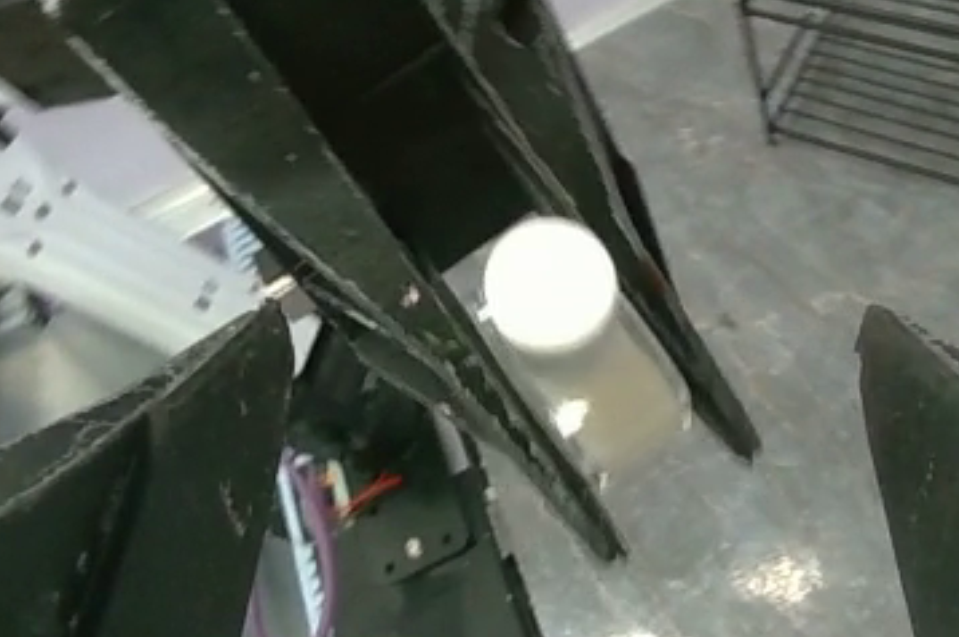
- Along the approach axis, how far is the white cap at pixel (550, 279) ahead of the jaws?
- The white cap at pixel (550, 279) is 0.011 m ahead.
